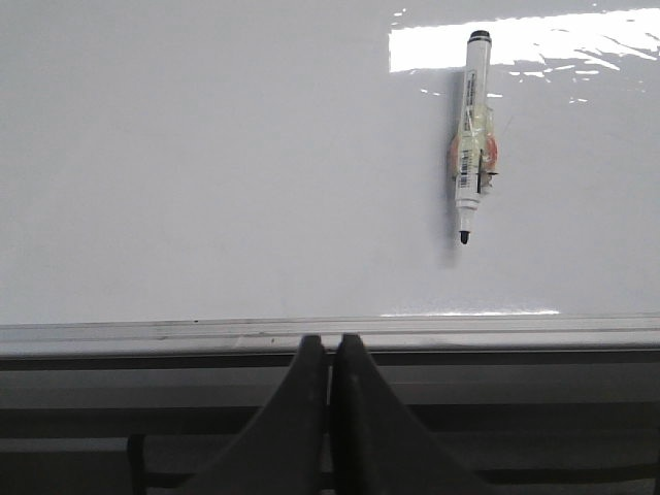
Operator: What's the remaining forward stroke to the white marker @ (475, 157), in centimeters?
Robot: 20.7
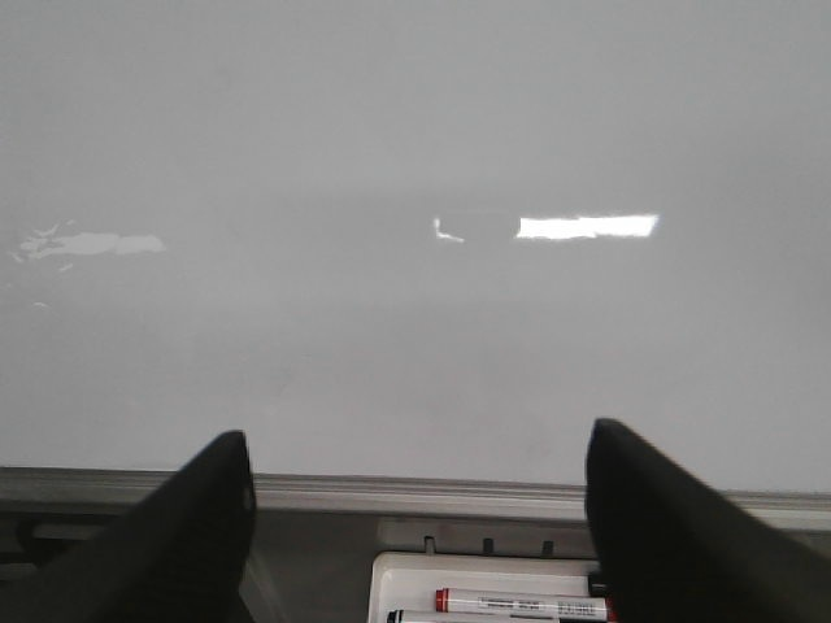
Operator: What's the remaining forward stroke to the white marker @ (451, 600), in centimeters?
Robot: 23.2
